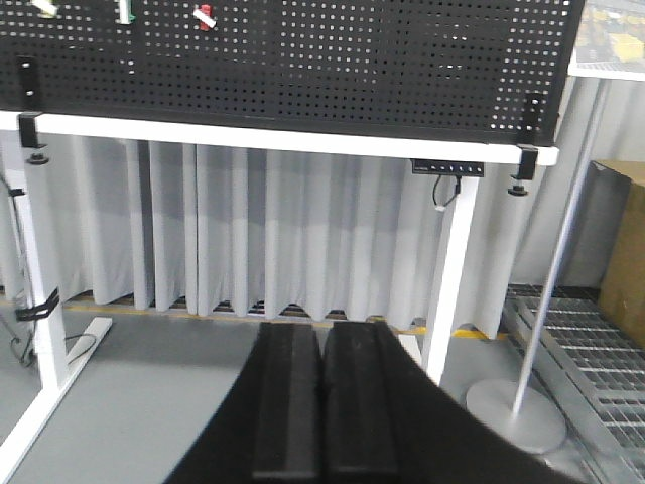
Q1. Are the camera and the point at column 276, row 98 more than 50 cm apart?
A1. yes

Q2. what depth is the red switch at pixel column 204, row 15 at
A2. 81.1 cm

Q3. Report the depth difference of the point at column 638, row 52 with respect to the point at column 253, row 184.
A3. -60.5 cm

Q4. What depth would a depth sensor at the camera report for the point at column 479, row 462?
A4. 6.7 cm

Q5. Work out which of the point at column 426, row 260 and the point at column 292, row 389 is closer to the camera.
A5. the point at column 292, row 389

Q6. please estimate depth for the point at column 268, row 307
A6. 179.8 cm

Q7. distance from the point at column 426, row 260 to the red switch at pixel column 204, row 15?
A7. 118.6 cm

